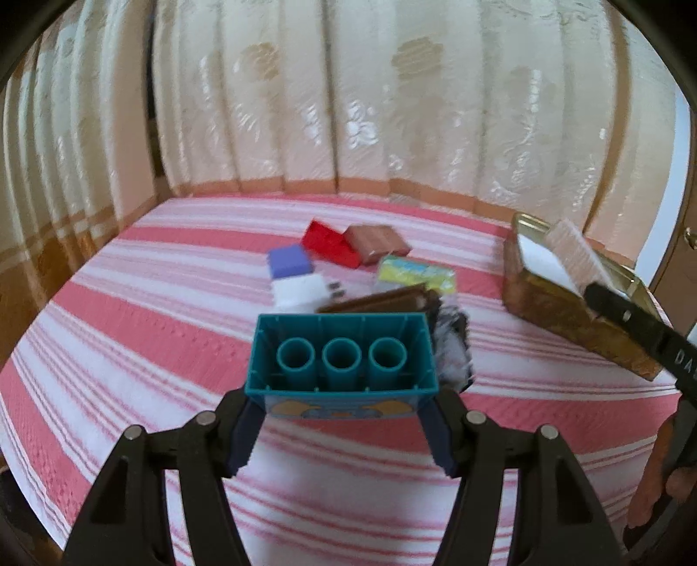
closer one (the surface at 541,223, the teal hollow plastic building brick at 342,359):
the teal hollow plastic building brick at 342,359
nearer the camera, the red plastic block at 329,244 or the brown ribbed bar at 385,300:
the brown ribbed bar
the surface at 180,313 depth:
22.6cm
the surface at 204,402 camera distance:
16.1cm
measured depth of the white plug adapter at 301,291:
22.1cm
